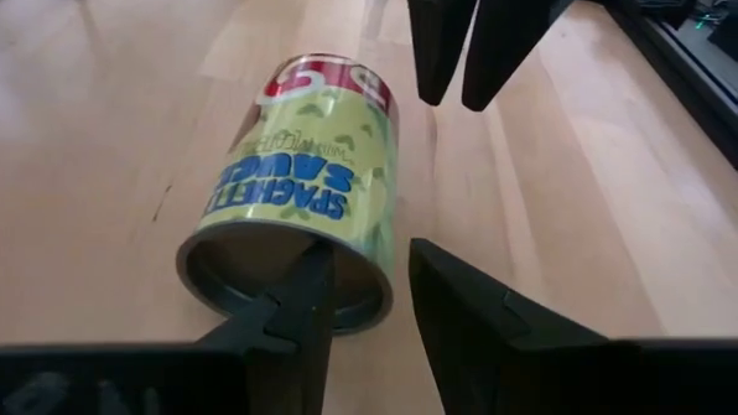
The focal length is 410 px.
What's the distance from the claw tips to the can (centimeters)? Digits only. 2.8
